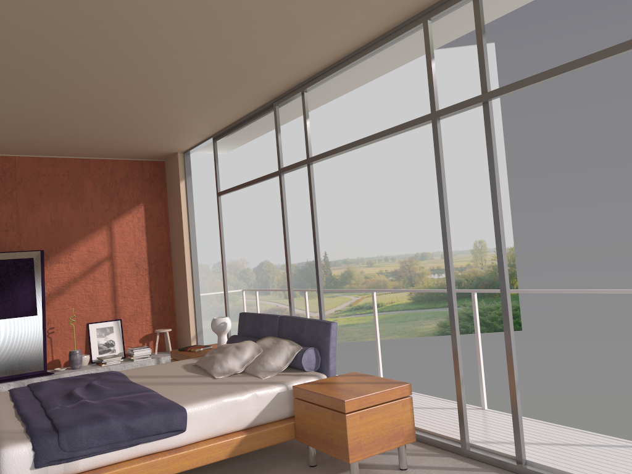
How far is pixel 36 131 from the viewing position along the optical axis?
245 inches

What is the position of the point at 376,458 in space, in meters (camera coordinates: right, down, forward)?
(0.43, 1.58, 3.89)

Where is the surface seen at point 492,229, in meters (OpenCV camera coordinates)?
(7.70, -0.31, 23.93)

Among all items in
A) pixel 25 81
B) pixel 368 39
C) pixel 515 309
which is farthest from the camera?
pixel 515 309

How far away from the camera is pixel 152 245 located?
8.20m

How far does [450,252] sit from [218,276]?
2204 cm

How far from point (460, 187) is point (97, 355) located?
764 inches

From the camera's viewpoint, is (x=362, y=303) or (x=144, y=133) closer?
(x=144, y=133)

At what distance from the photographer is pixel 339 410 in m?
3.42

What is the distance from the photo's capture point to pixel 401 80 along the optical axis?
24.6 metres

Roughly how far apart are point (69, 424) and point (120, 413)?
292 mm

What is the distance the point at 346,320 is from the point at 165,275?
16.9 metres

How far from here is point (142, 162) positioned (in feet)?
27.0

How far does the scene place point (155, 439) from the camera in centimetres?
340

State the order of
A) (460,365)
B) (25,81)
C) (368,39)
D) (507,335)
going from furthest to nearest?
(25,81) > (368,39) > (460,365) > (507,335)

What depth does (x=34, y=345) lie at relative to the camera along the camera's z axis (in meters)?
6.83

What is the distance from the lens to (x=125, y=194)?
805 centimetres

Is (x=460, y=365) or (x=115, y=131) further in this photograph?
(x=115, y=131)

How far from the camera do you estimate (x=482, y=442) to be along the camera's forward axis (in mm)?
3841

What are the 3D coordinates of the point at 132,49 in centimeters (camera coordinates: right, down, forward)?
(-140, -143, 419)

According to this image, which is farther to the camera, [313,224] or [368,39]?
[313,224]

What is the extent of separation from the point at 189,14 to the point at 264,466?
319cm

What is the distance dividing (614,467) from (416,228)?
2126cm
